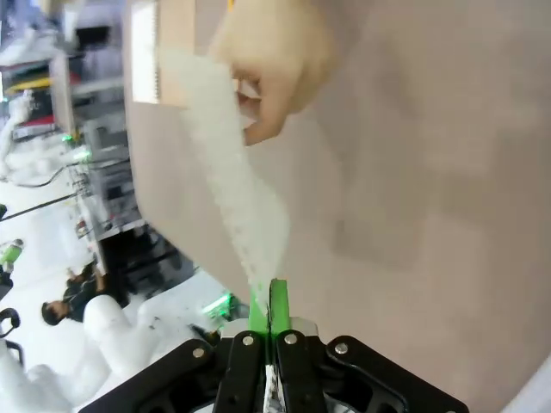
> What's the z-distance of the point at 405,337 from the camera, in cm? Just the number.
30.2
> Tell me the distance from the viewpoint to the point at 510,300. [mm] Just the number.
207
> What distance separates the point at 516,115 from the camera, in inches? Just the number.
6.6
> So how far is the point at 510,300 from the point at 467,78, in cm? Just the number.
18.5
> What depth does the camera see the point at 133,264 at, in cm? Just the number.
268.0
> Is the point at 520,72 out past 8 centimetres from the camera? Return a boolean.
true
